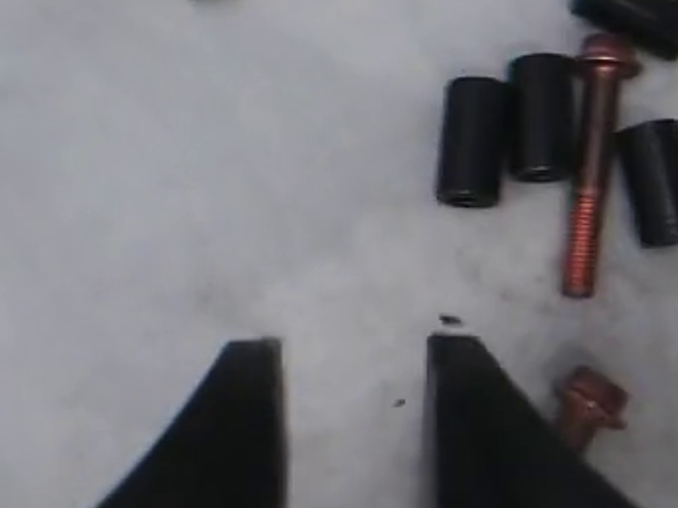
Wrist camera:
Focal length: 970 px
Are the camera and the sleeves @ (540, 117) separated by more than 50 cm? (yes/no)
No.
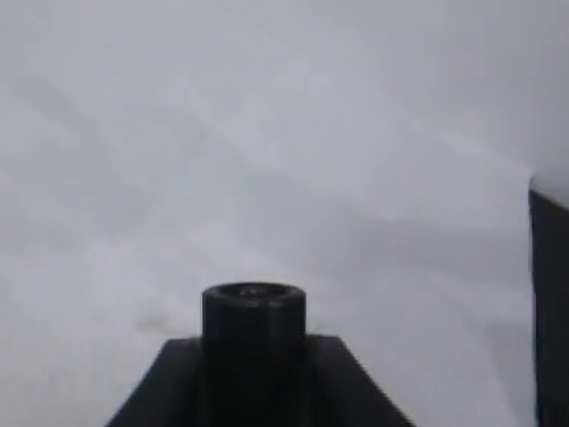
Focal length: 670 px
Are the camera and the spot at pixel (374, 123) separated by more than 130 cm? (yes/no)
No.
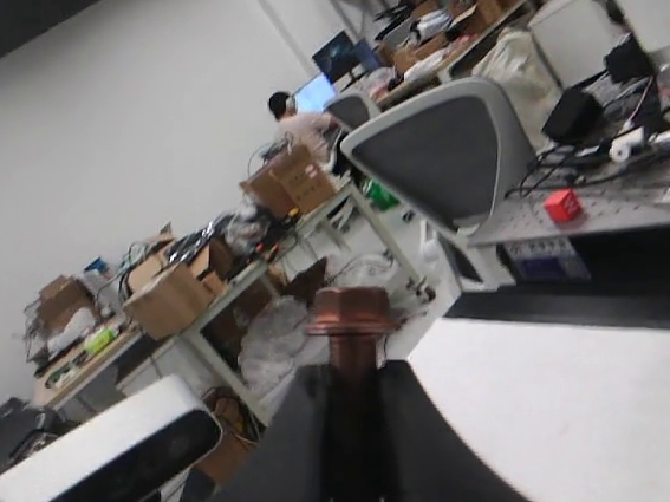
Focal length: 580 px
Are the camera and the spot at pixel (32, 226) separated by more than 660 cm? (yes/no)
No.
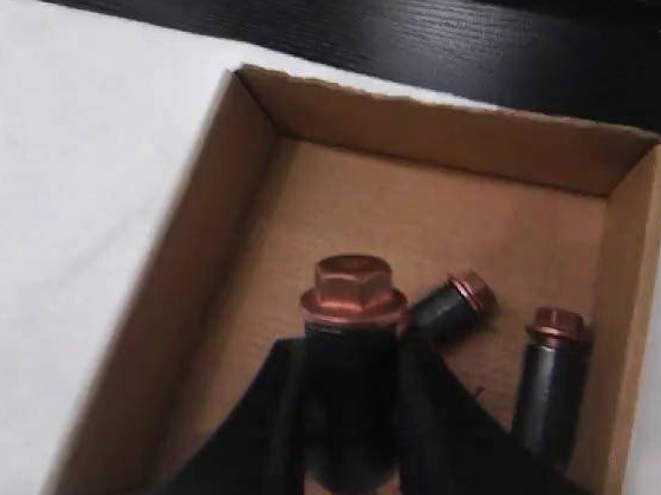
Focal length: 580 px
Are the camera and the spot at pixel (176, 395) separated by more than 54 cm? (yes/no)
No.
